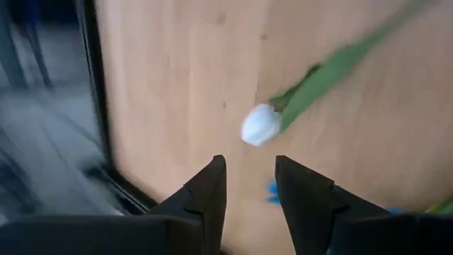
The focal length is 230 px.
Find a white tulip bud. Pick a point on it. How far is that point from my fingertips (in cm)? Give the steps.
Where the fingertips would meet: pixel (249, 170), depth ≈ 11.0 cm
White tulip bud: pixel (260, 125), depth ≈ 23.9 cm
Ahead = object depth − fingertip depth = 23.9 − 11.0 = 12.9 cm
Right of the fingertips ≈ 2.3 cm
Down from the fingertips ≈ -2.3 cm
Total distance = √(ahead² + right² + down²) = √(12.9² + 2.3² + (-2.3)²) = 13.3 cm
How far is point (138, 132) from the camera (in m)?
0.40
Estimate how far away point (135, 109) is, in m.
0.39
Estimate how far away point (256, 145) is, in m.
0.25
